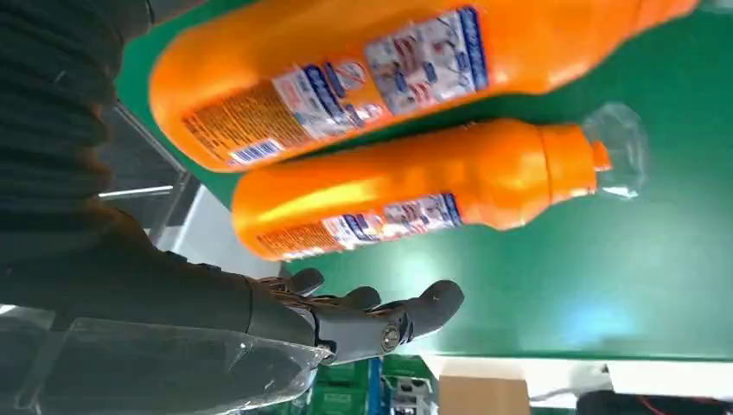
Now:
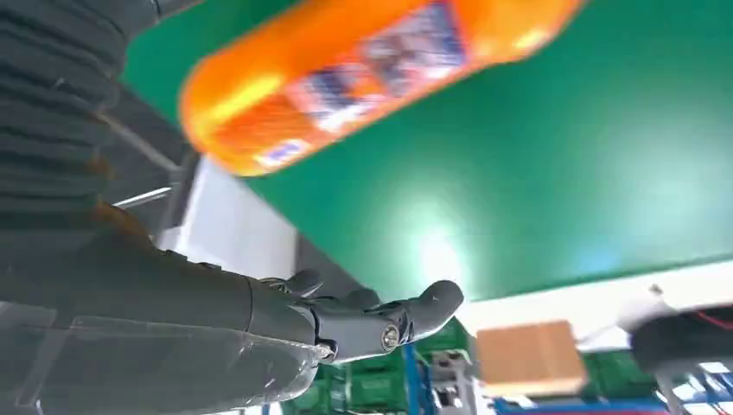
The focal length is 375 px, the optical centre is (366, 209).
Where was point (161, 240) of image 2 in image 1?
[158, 238]
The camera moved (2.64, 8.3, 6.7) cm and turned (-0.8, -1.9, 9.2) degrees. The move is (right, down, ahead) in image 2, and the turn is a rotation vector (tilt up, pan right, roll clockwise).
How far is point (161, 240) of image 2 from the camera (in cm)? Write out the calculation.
In image 1: (158, 238)
Lens distortion: small
Without the rotation = (158, 238) rotated by (0.8, 1.9, -9.2) degrees = (181, 264)
Shift in y = 264 - 240 = 24 px
Pixels from centre = 264 - 209 = 55 px
Depth = (focal length · move down - pixels from centre · move ahead) / shift = (375 · 8.3 - 55 · 6.7) / 24 = (3112.5 - 368.5) / 24 = 2744 / 24 = 114.3 cm
